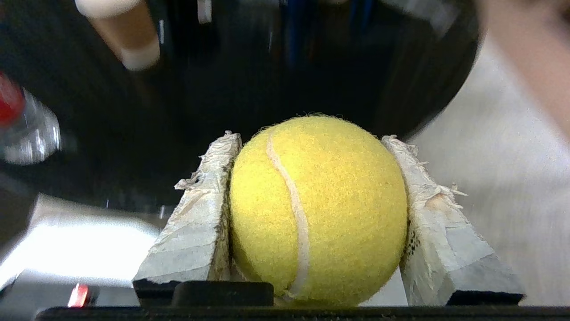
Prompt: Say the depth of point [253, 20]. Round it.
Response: 18 inches

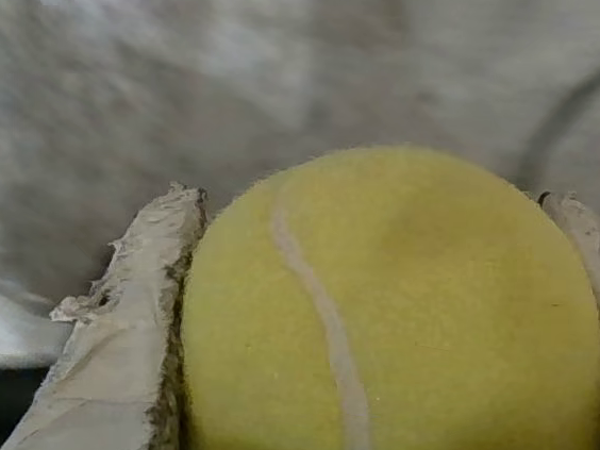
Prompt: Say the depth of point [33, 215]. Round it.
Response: 25 inches

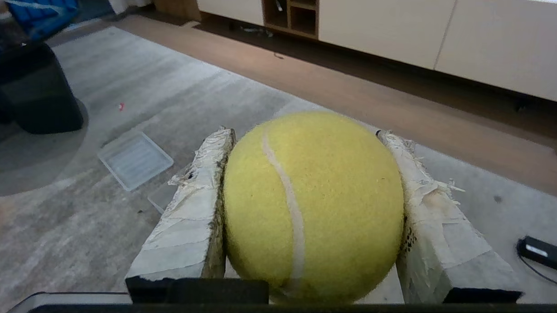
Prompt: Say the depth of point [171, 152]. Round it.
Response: 43 inches

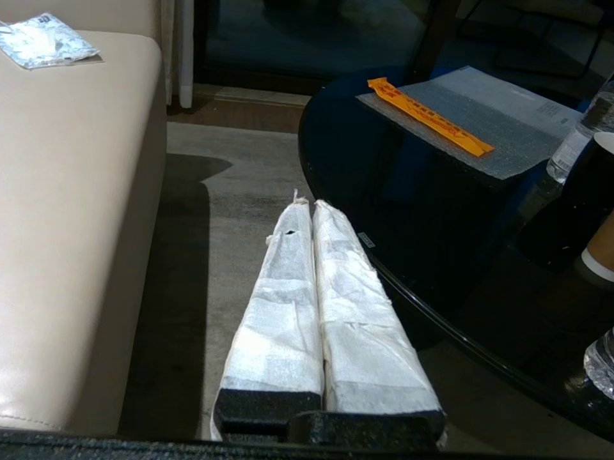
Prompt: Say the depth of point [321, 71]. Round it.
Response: 68 inches

